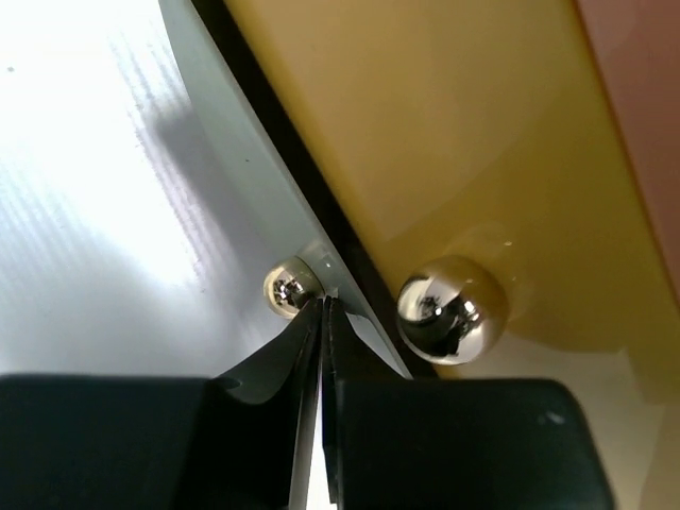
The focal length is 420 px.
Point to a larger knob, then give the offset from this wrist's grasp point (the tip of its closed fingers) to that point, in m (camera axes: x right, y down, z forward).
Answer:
(452, 308), offset (0.030, -0.007, -0.061)

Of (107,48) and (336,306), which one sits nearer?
(336,306)

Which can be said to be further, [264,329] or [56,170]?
[264,329]

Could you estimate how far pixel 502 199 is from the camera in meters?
0.084

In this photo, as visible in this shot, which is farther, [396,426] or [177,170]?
[177,170]

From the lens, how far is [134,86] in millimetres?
182

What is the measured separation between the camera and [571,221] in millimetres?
78

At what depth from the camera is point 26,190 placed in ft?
0.548

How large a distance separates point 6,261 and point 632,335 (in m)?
0.210

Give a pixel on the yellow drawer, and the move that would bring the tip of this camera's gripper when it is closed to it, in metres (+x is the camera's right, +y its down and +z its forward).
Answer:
[425,117], offset (0.024, -0.046, -0.064)

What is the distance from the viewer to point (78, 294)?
0.176 m

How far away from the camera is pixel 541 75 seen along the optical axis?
6.9cm

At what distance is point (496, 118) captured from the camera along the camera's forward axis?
0.252 feet

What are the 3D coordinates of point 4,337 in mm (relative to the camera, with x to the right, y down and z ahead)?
(-135, 31, 166)

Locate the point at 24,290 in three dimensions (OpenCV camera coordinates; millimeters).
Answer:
(-129, 12, 168)

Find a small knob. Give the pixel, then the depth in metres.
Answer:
(289,289), 0.149 metres

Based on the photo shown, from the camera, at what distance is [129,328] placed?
0.184 meters

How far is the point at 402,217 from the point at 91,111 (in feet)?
0.494

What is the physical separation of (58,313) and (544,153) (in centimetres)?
18.9

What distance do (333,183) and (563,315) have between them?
6.5 centimetres
